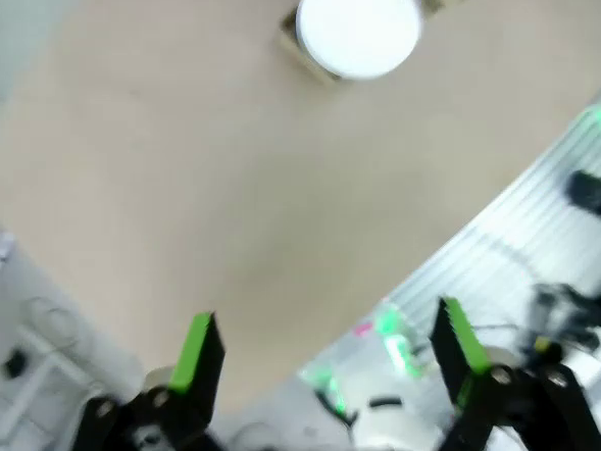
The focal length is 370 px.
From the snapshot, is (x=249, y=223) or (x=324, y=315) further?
(x=324, y=315)

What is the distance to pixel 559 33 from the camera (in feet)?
1.293

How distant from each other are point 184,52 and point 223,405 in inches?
21.57

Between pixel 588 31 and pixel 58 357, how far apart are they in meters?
2.309

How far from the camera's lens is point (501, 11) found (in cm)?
38.7

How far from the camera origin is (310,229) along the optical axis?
0.478 meters

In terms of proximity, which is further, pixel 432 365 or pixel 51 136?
pixel 432 365

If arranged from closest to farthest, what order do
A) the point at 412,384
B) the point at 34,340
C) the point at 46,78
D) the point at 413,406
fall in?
the point at 46,78 → the point at 413,406 → the point at 412,384 → the point at 34,340

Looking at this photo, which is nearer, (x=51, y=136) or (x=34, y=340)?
(x=51, y=136)

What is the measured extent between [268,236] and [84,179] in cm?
26.7

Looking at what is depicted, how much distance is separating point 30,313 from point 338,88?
191.3 cm

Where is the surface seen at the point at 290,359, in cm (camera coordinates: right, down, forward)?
(-1.6, 20.7, 54.7)

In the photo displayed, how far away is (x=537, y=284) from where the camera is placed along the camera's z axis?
0.688 meters

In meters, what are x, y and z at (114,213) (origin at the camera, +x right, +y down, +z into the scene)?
(-0.252, -0.016, 0.461)

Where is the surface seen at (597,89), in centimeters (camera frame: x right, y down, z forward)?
(46.8, -21.5, 42.1)

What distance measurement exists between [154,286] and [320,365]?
380mm

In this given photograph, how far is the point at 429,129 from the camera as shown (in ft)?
1.444

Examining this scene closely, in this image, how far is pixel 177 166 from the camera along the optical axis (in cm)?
44.4

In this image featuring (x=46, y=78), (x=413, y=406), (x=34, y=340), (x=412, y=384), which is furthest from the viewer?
(x=34, y=340)

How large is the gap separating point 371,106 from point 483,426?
0.404 meters

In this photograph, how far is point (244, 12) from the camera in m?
0.385

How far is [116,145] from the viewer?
1.409 feet

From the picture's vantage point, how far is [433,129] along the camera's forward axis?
1.445ft
